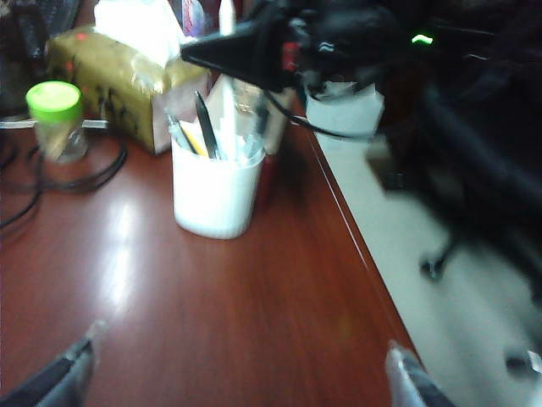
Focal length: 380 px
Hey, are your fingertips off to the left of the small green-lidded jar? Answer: No
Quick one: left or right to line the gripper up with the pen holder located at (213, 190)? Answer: Left
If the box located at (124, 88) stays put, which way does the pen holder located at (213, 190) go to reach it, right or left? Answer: Left
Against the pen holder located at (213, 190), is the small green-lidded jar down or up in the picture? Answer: Up
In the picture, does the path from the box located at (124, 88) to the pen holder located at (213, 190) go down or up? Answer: Down
